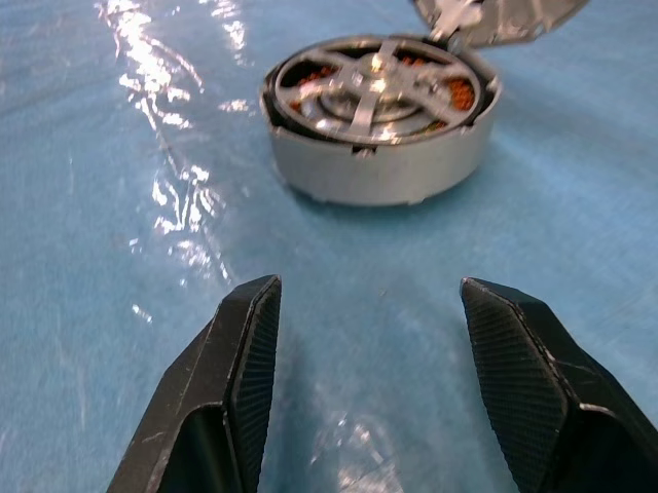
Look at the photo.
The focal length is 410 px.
Input: Which is nearer to us in this shot, point (186, 415) or point (376, 452)?
1: point (186, 415)
2: point (376, 452)
Output: 1
